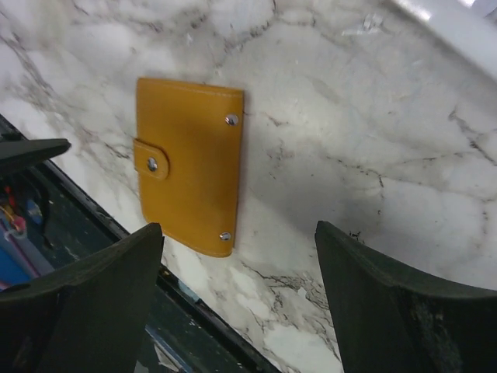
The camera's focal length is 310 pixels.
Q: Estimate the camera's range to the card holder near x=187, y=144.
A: 7.1 inches
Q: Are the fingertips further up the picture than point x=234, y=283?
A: Yes
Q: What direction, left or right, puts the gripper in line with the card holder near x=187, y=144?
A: Left
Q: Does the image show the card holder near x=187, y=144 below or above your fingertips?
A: Above
